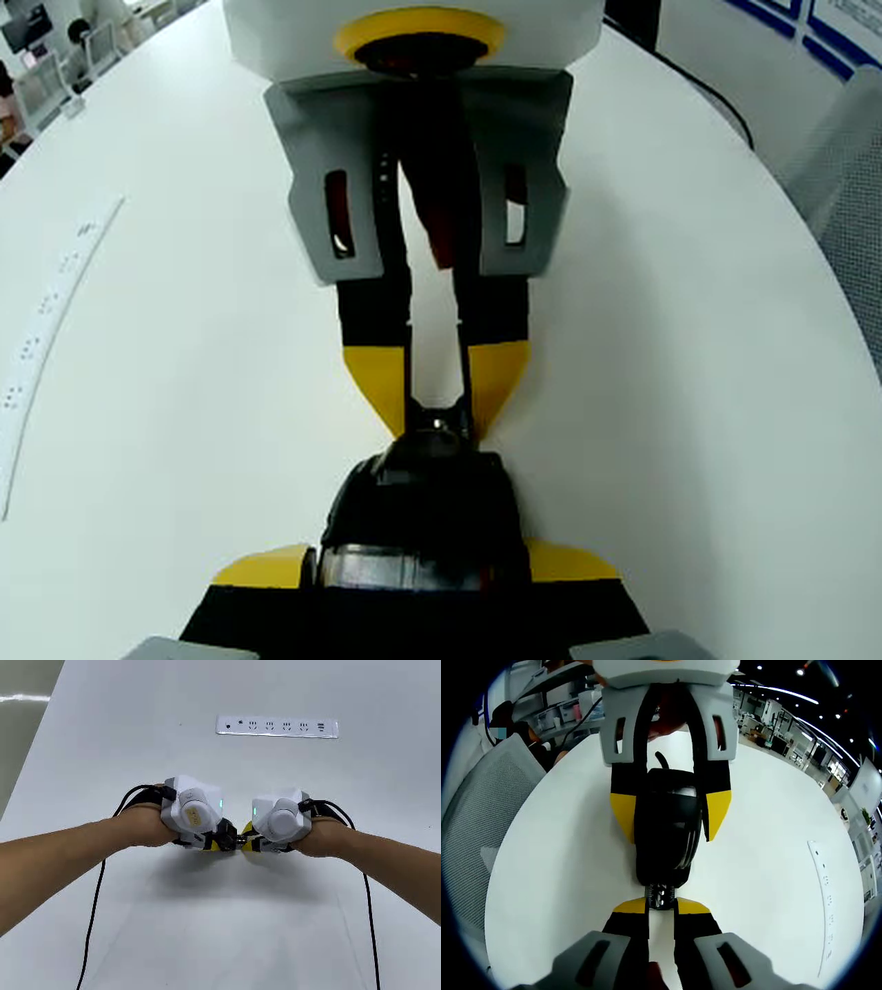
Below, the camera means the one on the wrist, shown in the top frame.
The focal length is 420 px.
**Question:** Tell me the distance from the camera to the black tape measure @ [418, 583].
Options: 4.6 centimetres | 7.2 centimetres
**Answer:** 7.2 centimetres

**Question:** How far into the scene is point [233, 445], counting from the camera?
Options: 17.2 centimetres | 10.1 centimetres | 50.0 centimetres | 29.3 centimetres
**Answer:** 17.2 centimetres

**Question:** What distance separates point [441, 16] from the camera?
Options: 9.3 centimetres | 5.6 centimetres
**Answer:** 5.6 centimetres

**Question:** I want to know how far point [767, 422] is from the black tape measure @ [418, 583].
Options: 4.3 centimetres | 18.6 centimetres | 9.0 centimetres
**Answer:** 18.6 centimetres

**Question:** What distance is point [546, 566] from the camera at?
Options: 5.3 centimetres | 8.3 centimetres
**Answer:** 8.3 centimetres

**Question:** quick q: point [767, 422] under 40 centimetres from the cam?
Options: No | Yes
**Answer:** Yes

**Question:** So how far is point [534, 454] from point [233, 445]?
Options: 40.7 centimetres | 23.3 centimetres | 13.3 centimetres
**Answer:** 13.3 centimetres

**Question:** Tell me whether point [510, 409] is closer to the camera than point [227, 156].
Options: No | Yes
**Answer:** Yes

